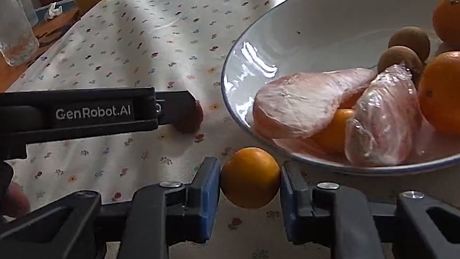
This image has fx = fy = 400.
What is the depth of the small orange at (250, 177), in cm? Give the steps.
True size ~ 2.0 cm
Edge pixels: (250, 147), (250, 209)
Size in pixels = 209 - 147 = 62 px
Depth = focal length * true size / size in pixels = 400 * 2.0 / 62 = 12.9 cm
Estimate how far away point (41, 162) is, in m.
0.28
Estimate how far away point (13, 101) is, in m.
0.13
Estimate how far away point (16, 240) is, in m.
0.07
